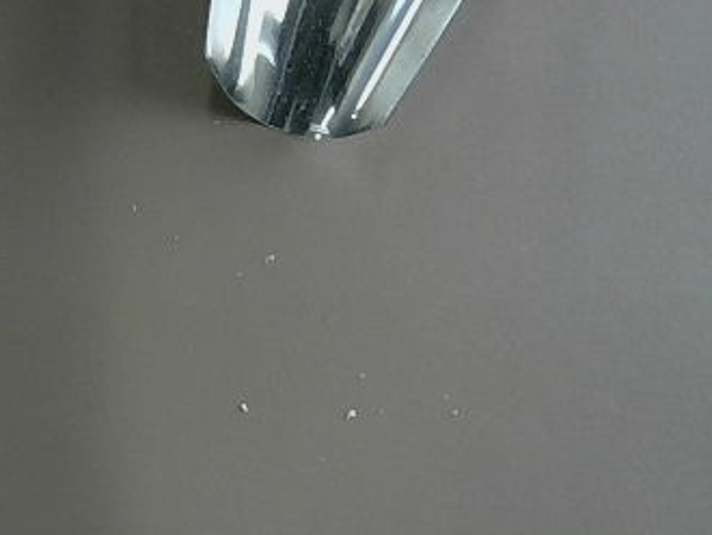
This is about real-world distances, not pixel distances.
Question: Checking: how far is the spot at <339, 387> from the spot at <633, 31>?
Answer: ~171 mm

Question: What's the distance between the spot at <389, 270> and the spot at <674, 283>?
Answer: ~106 mm

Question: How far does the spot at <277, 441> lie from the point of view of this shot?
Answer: ~367 mm

